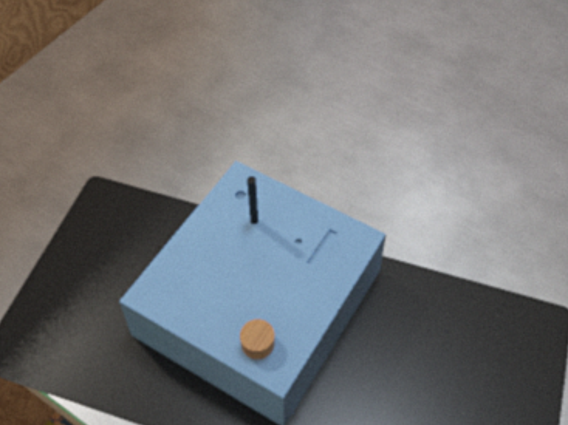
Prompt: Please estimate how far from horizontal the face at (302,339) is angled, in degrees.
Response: 0

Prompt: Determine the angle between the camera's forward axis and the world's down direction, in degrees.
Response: 34

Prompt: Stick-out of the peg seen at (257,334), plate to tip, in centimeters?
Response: 1.5

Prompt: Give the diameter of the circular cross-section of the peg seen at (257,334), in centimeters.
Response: 2.6

